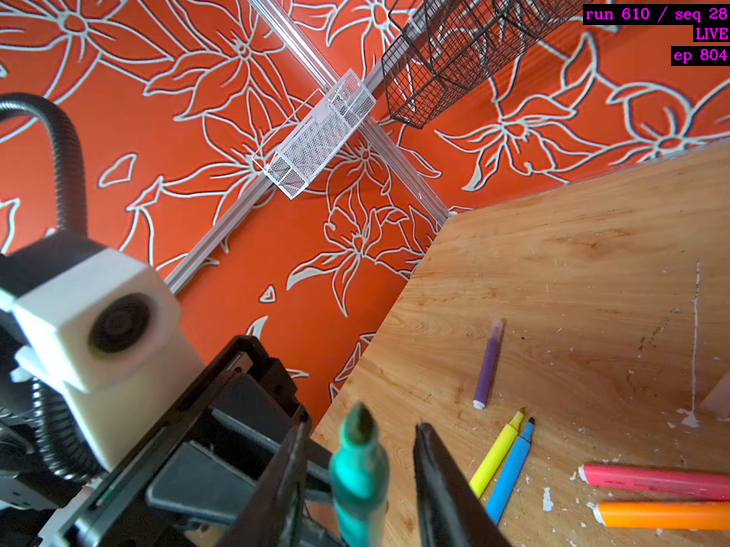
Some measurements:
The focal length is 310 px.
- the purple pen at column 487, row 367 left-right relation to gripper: right
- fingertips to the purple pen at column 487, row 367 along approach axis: 26.6 cm
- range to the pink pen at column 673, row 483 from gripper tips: 30.6 cm
